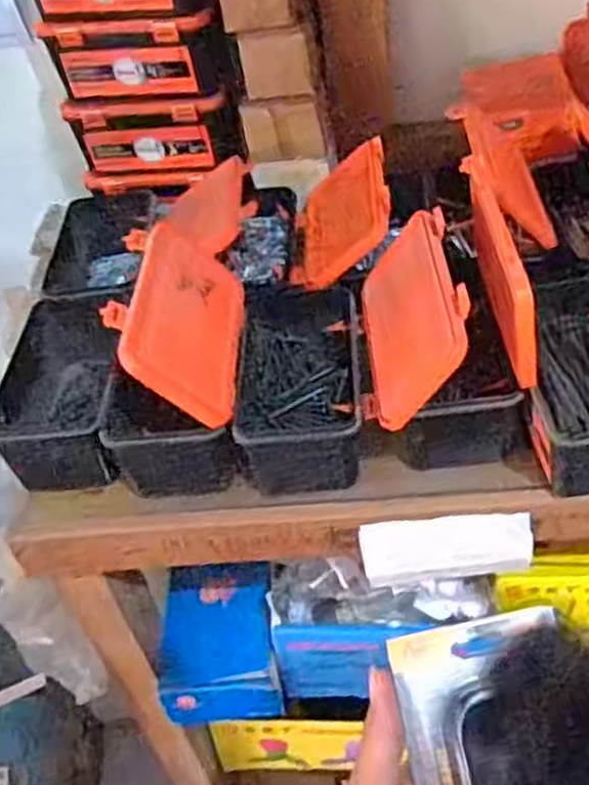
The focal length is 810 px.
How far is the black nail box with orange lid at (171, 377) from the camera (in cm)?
52.7
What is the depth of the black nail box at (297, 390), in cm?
55.4
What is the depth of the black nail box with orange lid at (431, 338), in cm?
51.9
